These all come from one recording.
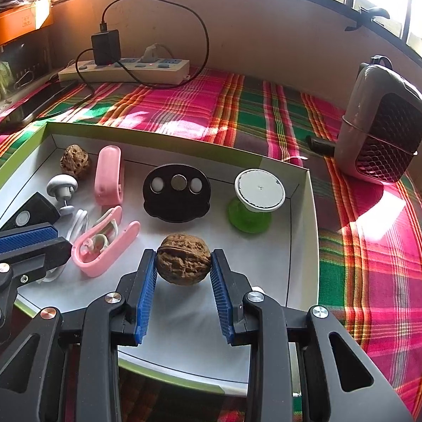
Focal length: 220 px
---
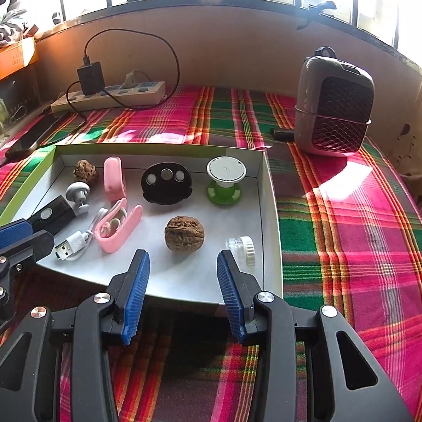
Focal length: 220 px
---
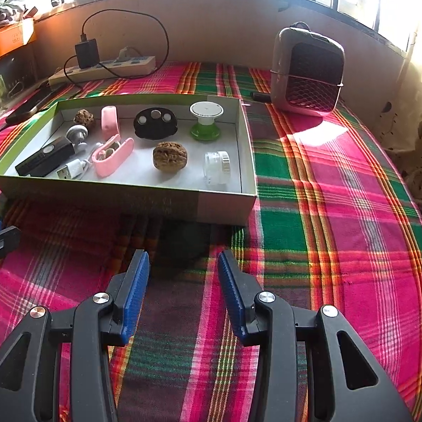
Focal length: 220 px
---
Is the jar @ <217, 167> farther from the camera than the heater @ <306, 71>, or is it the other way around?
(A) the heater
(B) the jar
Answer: A
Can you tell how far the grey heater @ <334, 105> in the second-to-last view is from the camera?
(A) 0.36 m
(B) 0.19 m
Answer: B
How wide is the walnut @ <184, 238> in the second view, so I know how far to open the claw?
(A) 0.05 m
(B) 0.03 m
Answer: B
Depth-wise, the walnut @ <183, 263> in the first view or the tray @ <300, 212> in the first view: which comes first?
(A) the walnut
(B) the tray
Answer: A
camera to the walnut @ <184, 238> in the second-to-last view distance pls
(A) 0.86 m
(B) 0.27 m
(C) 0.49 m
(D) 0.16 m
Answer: D
